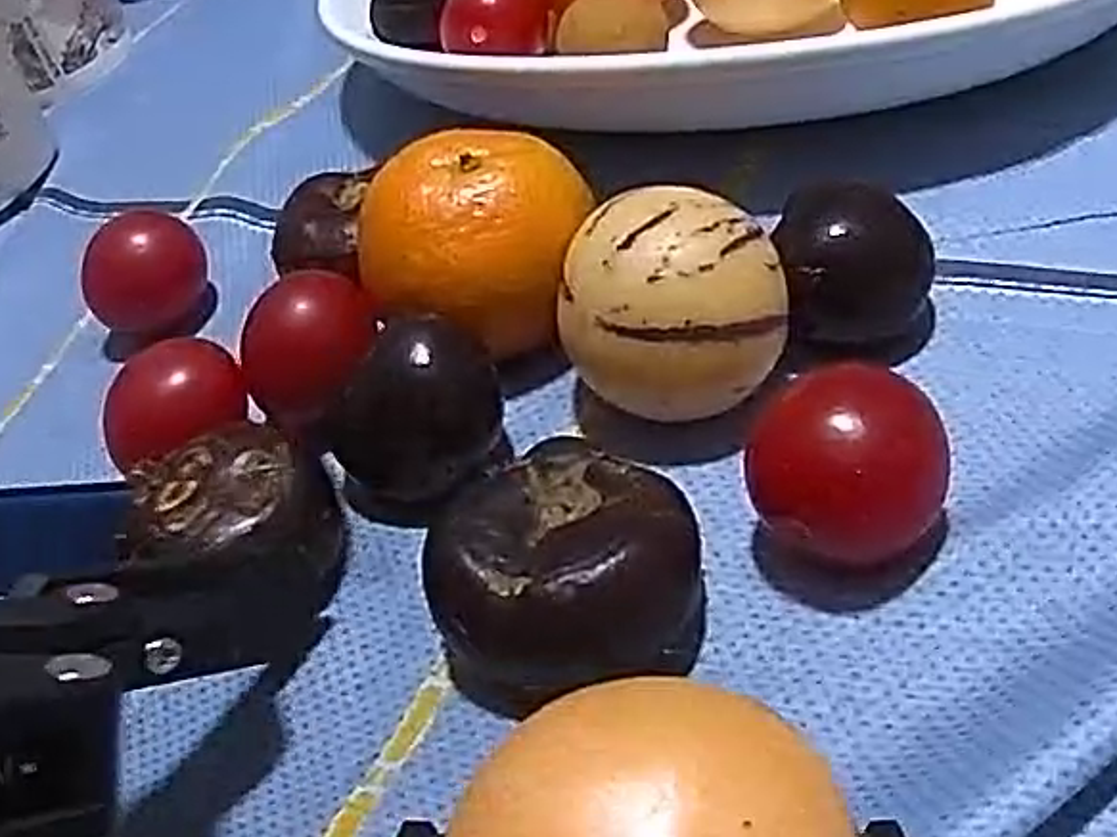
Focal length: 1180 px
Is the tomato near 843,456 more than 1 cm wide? Yes.
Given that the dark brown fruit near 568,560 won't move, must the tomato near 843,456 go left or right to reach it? Left.
